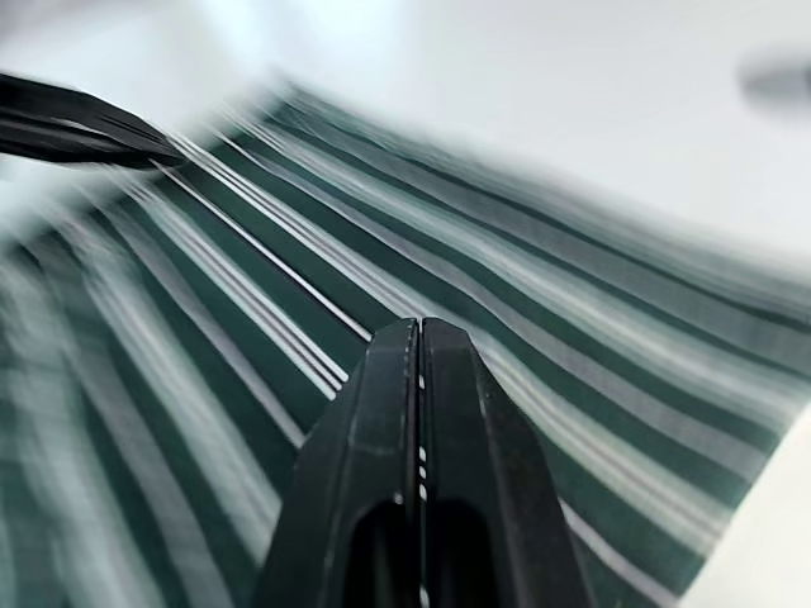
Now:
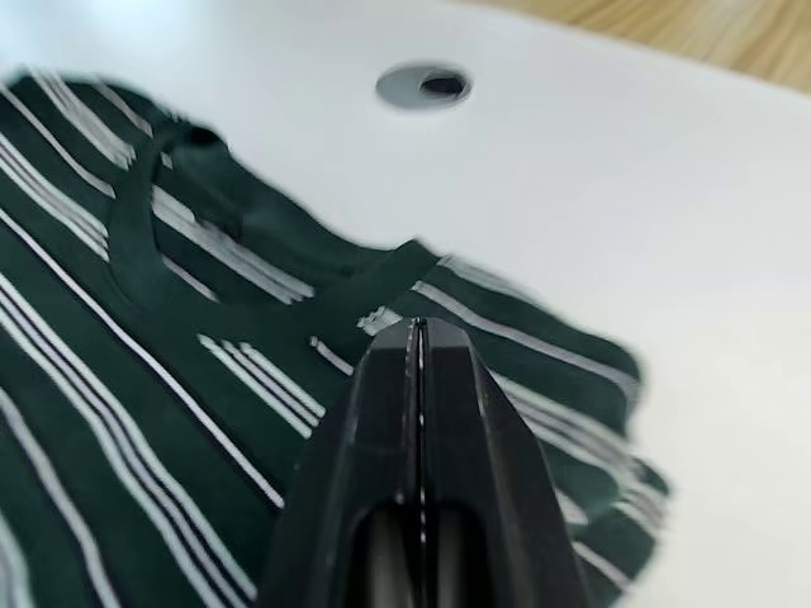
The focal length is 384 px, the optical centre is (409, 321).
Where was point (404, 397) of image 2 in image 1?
on the gripper
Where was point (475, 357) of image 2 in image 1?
on the gripper
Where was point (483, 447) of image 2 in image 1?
on the gripper
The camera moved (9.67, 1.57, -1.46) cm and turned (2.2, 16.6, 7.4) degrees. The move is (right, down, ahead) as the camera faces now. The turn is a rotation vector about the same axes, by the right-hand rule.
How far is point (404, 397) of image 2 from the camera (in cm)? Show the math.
Match in image 1: it moves with the camera, so can't triangulate
Depth by eye ≈ 6.4 cm
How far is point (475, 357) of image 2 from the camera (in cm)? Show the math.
Match in image 1: it moves with the camera, so can't triangulate
Depth by eye ≈ 7.8 cm
